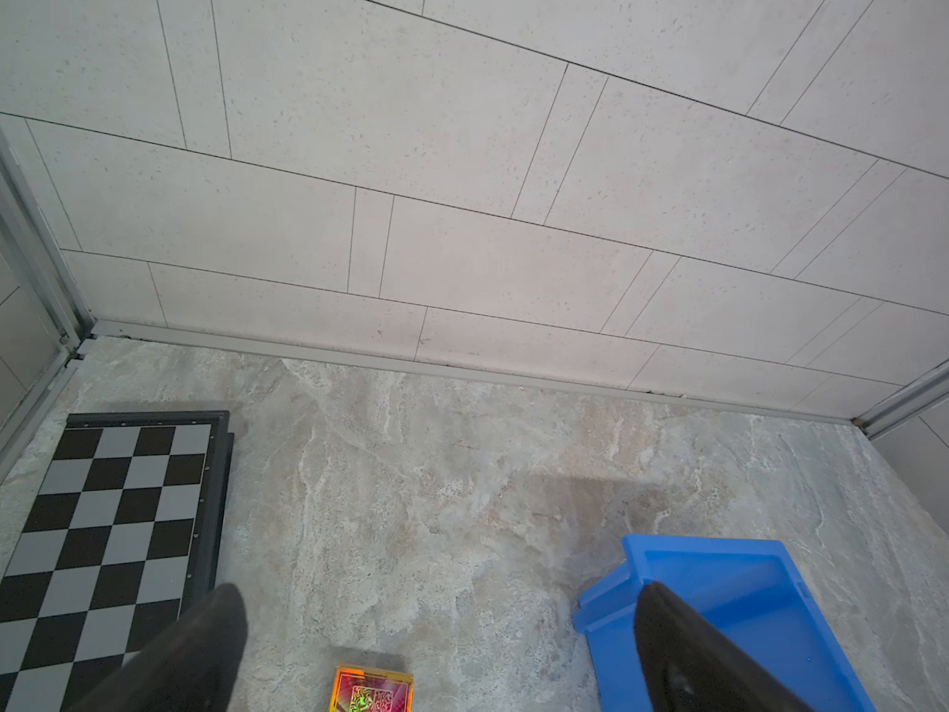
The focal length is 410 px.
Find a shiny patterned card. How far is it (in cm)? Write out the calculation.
Pixel: (358, 685)
Edge pixels: (333, 689), (412, 689)
Span in the image = 412 - 333 = 79 px
Real span ~ 5.5 cm
Distance from the camera = focal length * real span / span in the image = 410 * 5.5 / 79 = 28.5 cm
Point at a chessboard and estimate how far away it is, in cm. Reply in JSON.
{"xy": [115, 555], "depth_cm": 29.1}
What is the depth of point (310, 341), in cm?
50.4
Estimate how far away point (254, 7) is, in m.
0.283
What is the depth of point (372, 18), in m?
0.289
